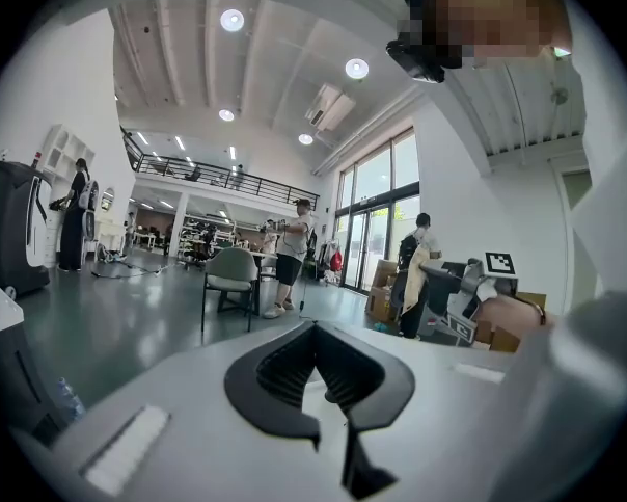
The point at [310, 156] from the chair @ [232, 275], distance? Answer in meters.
7.060 m
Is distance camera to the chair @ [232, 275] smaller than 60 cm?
no
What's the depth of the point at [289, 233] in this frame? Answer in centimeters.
207.0 cm
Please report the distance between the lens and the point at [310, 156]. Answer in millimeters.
6559 mm
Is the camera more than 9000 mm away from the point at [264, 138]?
no
